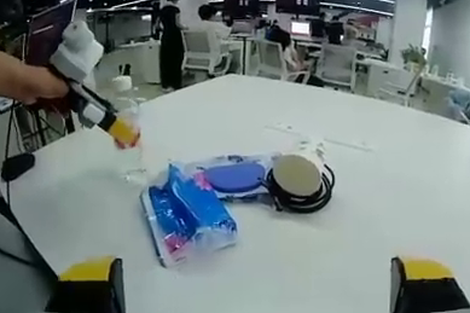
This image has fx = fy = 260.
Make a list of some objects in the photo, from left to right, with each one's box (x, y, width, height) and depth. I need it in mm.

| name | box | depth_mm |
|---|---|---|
| blue plastic package | [141, 164, 97, 103] | 290 |
| white office chair | [182, 30, 48, 46] | 2862 |
| blue oval case | [203, 162, 63, 33] | 421 |
| white office chair | [256, 40, 52, 42] | 2552 |
| black coiled cable | [265, 164, 71, 50] | 365 |
| computer monitor | [291, 21, 20, 15] | 3094 |
| white office chair | [317, 44, 39, 48] | 2971 |
| white office chair | [375, 65, 45, 41] | 2672 |
| green potted plant | [401, 45, 26, 26] | 2853 |

